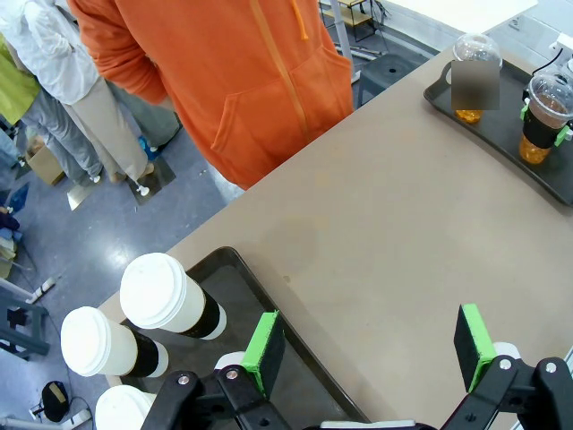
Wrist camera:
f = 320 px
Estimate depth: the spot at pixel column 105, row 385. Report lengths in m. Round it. 1.36 meters
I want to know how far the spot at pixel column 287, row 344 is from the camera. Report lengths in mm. 445 millimeters
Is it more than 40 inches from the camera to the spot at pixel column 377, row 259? no
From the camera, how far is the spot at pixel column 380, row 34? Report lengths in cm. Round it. 211 centimeters
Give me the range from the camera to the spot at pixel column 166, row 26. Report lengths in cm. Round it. 40 centimeters
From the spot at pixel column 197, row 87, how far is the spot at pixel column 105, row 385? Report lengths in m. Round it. 1.60 meters
